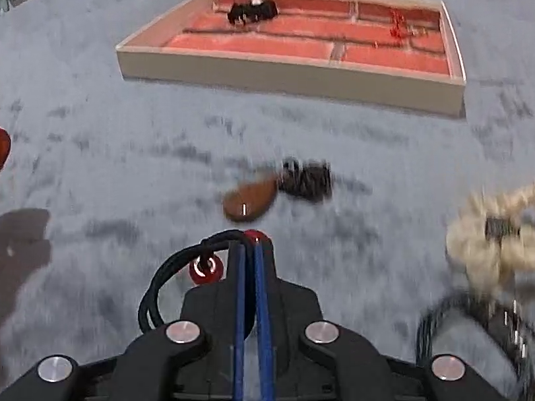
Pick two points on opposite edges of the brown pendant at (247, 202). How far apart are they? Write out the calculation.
Physical size ≈ 3.2 cm
Edge pixels: (223, 209), (276, 195)
Size in pixels = √((276 - 223)² + (209 - 195)²) = 55 px
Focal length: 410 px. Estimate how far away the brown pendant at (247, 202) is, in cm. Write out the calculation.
Depth = focal length × physical size / size in pixels = 410 × 3.2 / 55 = 23.9 cm
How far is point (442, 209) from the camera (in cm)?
23.2
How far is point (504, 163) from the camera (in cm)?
25.9
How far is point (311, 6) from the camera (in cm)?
52.9
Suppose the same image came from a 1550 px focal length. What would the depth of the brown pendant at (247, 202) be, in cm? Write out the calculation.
Depth = focal length × physical size / size in pixels = 1550 × 3.2 / 55 = 90.2 cm
